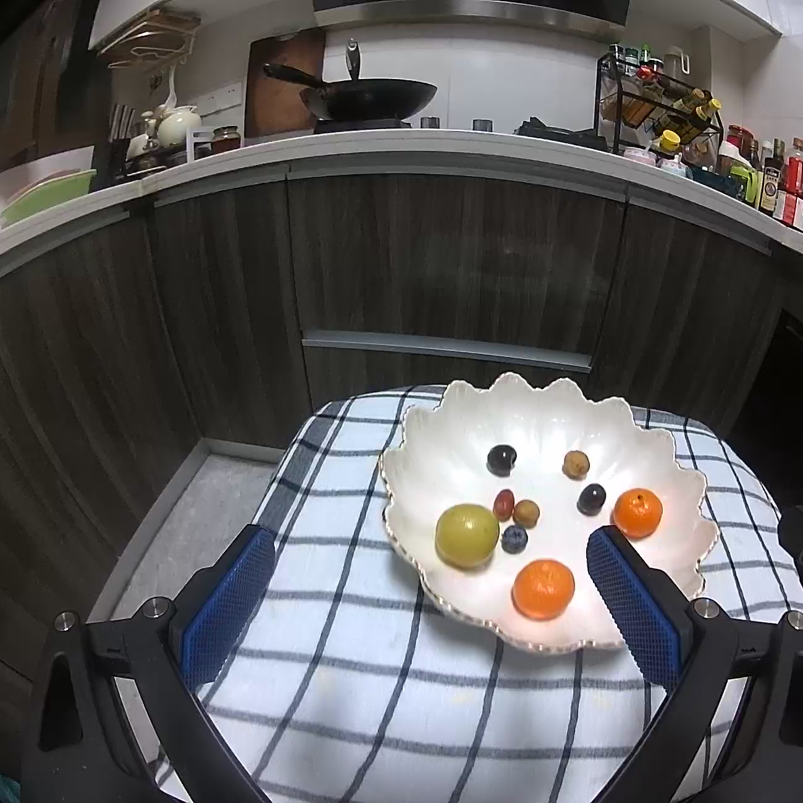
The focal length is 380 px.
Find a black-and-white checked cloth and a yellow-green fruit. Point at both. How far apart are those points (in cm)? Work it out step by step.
Black-and-white checked cloth: pixel (347, 690), depth ≈ 20.2 cm
Yellow-green fruit: pixel (467, 530), depth ≈ 26.1 cm
Offset in the image plane ≈ 13.0 cm
Depth offset = 26.1 - 20.2 = 5.9 cm
Total distance = sqrt(offset in the image plane^2 + depth offset^2) = sqrt(13.0^2 + 5.9^2) = 14.3 cm
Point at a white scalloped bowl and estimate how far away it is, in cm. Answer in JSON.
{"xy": [436, 469], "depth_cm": 34.1}
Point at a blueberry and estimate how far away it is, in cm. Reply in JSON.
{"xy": [515, 536], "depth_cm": 29.1}
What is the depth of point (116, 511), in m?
0.614
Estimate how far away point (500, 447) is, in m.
0.360
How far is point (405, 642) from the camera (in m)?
0.235
